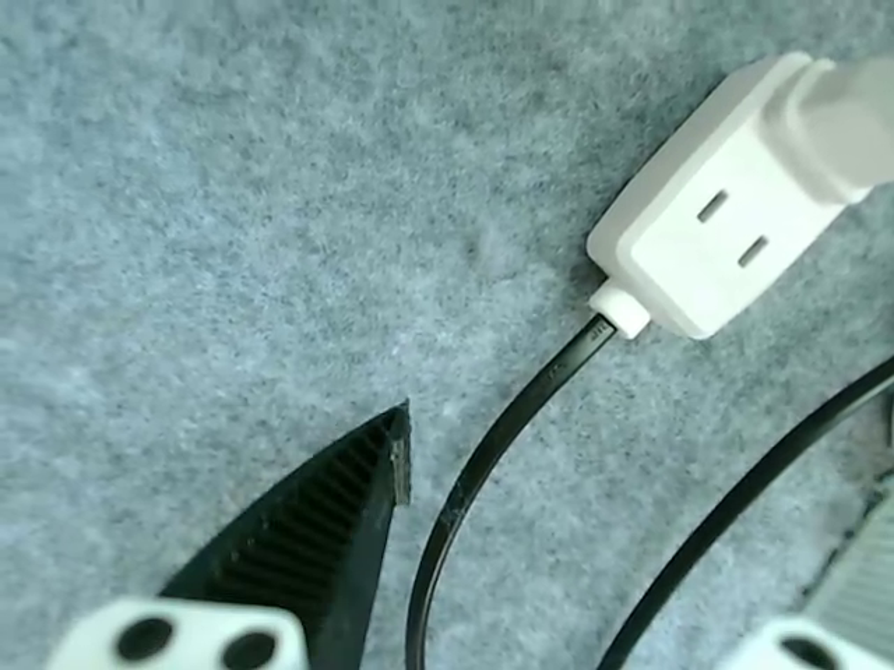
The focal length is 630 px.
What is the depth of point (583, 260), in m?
0.13
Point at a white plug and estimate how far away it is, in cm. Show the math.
Pixel: (789, 143)
Endpoints: (688, 119), (802, 251)
Size in pixels = √((802 - 688)² + (251 - 119)²) = 174 px
Real size ≈ 3.2 cm
Distance = focal length · real size / size in pixels = 630 · 3.2 / 174 = 11.6 cm
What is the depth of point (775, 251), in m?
0.12
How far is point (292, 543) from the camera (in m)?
0.09
